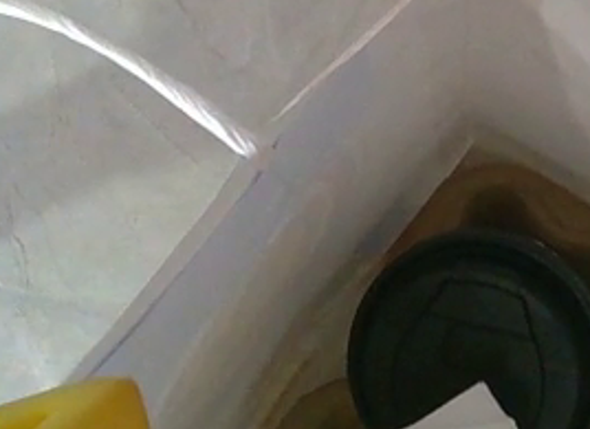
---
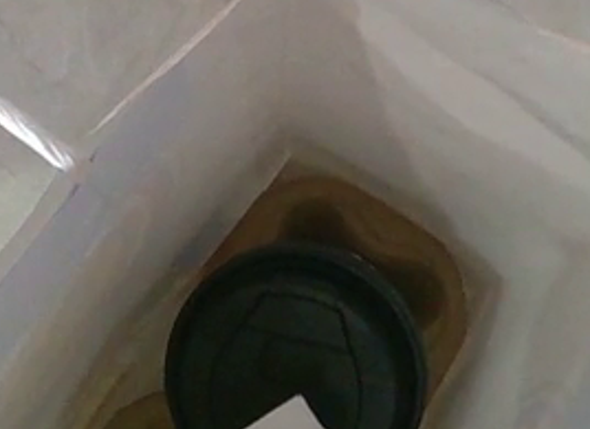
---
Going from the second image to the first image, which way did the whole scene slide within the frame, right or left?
Right

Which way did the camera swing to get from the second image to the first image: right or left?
Left

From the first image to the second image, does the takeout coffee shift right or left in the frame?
Left

